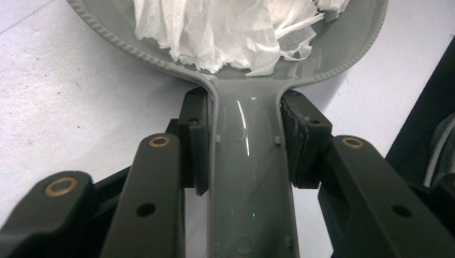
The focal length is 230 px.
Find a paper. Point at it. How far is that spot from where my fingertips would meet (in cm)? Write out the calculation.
Where the fingertips would meet: at (237, 118), depth ≈ 10.8 cm
Paper: at (237, 33), depth ≈ 12.1 cm
Ahead = object depth - fingertip depth = 12.1 - 10.8 = 1.3 cm
Right of the fingertips ≈ 0.1 cm
Down from the fingertips ≈ -4.5 cm
Straight-line distance = sqrt(ahead^2 + right^2 + down^2) = sqrt(1.3^2 + 0.1^2 + (-4.5)^2) = 4.7 cm
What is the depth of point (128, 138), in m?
0.112
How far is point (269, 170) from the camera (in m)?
0.085
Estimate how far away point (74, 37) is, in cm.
11.8
